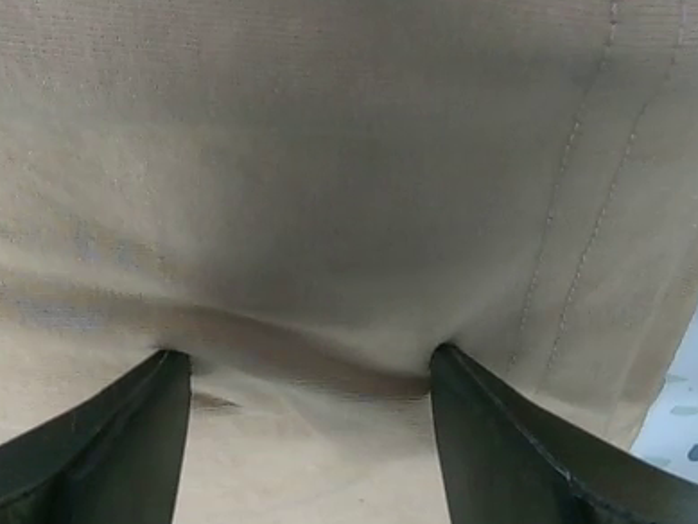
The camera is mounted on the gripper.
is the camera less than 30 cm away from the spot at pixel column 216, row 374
yes
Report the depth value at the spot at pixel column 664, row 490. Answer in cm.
7.4 cm
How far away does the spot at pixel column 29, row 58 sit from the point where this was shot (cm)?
9.4 cm
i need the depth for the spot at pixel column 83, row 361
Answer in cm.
14.5 cm
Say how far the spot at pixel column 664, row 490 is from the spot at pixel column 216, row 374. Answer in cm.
9.4 cm
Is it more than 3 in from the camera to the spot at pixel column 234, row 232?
yes
